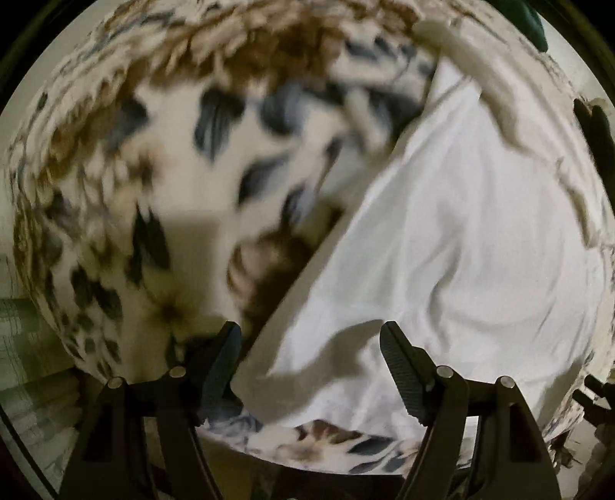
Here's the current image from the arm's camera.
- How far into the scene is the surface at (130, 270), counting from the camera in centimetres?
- 11.5 cm.
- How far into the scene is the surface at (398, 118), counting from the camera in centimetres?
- 11.7 cm.
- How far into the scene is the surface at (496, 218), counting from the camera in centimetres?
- 11.9 cm.
